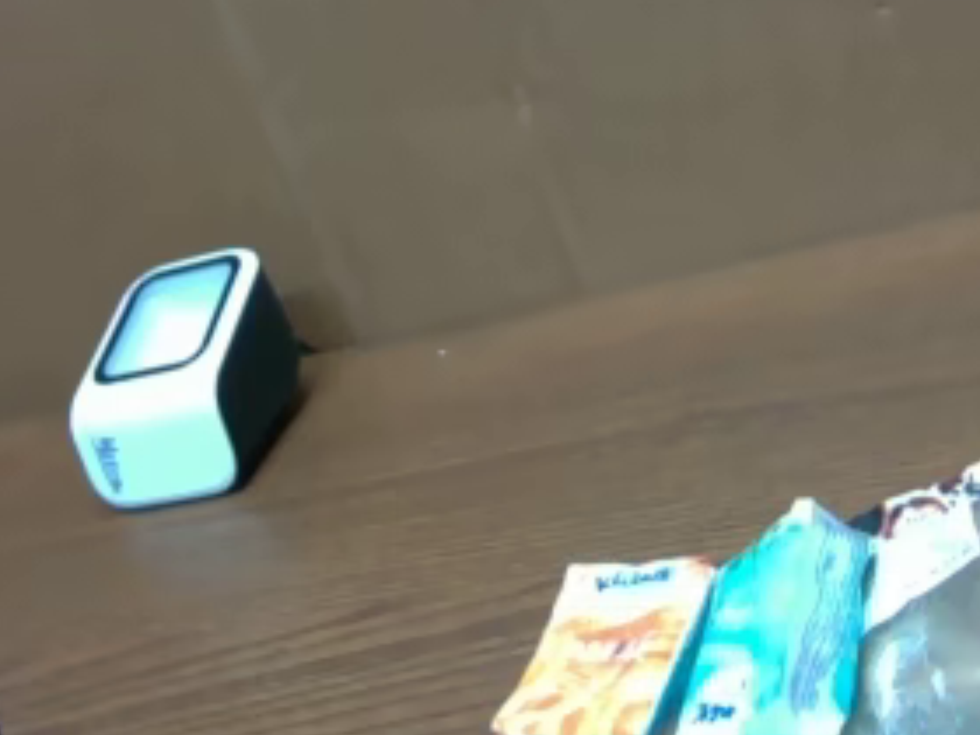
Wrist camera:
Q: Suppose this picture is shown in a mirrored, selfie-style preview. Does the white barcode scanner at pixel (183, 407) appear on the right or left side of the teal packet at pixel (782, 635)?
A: right
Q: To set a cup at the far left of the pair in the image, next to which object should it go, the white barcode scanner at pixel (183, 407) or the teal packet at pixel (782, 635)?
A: the white barcode scanner
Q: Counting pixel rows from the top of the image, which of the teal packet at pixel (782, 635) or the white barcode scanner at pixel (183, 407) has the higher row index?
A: the teal packet
